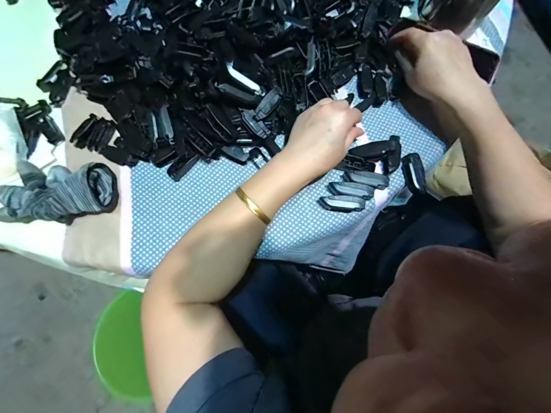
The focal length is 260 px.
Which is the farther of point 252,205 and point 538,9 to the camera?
point 538,9

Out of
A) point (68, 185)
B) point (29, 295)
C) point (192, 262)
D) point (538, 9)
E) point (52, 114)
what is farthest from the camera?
point (538, 9)

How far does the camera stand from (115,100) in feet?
1.145

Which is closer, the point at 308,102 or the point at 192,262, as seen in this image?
the point at 192,262

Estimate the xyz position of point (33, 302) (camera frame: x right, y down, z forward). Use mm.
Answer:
(-990, 395, 1056)

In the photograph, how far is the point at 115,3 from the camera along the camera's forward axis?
1.403 ft

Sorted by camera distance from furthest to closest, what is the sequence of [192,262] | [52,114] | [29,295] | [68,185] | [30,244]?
1. [29,295]
2. [52,114]
3. [30,244]
4. [68,185]
5. [192,262]

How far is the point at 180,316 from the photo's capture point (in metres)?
0.244

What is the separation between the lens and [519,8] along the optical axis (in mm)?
1436

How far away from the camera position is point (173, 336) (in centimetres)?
23.4

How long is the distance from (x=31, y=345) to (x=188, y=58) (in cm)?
132.6

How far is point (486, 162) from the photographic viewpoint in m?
0.326

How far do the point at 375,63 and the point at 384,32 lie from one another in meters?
0.056

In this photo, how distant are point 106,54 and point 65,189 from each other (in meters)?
0.195

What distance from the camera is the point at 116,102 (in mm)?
349

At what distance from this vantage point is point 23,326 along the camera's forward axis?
1014 mm

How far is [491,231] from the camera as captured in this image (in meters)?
0.358

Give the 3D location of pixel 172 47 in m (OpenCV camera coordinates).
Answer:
(-0.118, -0.184, 0.298)

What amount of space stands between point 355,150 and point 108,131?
33.0 cm

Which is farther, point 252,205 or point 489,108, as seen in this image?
point 489,108

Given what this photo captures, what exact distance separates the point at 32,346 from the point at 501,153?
1.544 metres

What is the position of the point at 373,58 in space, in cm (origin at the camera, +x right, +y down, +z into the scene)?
(14.3, -21.5, 37.6)

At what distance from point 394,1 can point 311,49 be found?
0.205 metres
